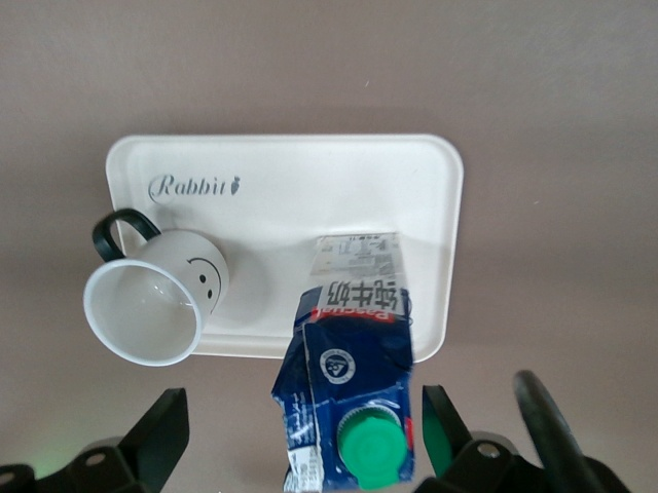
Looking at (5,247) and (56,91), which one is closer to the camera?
(56,91)

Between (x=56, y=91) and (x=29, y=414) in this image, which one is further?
(x=29, y=414)

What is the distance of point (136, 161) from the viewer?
0.35m

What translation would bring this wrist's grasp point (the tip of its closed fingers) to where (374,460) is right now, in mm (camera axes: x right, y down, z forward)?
(32, 43, 27)

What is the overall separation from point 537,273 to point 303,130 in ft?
0.81

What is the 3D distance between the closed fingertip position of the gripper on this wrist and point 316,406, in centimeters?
2.9

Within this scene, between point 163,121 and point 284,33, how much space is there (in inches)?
4.98

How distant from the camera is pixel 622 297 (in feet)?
1.19

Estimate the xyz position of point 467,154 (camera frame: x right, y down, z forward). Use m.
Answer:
(0.113, -0.078, 0.329)

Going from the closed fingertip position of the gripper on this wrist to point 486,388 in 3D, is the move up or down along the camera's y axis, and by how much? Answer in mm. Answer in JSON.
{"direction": "down", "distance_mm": 87}

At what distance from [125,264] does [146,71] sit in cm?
16.2

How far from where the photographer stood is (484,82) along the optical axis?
12.13 inches

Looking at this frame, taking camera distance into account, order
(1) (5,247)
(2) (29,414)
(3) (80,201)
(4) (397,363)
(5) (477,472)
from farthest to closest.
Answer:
1. (2) (29,414)
2. (1) (5,247)
3. (3) (80,201)
4. (4) (397,363)
5. (5) (477,472)

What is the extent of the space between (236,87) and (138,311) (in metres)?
0.21

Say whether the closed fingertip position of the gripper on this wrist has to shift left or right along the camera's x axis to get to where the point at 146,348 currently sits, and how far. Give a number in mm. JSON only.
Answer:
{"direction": "left", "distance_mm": 143}

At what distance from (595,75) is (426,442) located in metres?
0.30

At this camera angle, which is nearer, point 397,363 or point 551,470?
point 551,470

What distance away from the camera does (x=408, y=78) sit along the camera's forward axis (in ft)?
1.02

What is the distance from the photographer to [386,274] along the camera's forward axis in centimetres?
28.0

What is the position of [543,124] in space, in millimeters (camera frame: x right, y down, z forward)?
(169, -99, 315)

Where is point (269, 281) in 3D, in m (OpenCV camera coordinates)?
(-0.059, 0.033, 0.385)

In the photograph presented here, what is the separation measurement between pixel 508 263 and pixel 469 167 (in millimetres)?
97

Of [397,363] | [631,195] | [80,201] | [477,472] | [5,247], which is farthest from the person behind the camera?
[5,247]

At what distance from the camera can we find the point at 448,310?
38.3cm

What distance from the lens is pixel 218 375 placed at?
0.44m

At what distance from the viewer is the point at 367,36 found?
30.3cm

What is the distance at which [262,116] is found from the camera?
33.2cm
